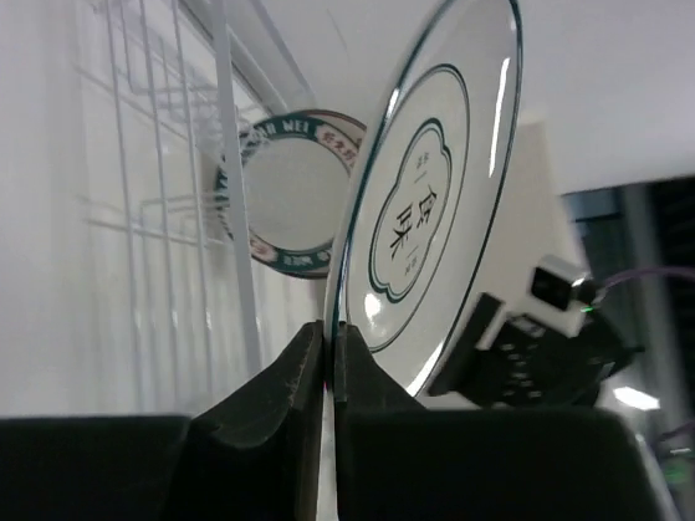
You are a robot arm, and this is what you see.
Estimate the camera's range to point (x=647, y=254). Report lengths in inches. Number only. 161.8
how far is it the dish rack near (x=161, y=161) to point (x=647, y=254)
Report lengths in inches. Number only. 180.1
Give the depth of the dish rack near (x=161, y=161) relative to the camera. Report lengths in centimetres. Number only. 43.5
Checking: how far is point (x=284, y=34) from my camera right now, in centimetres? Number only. 72.5
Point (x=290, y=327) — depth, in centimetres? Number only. 77.8
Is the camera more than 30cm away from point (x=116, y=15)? yes
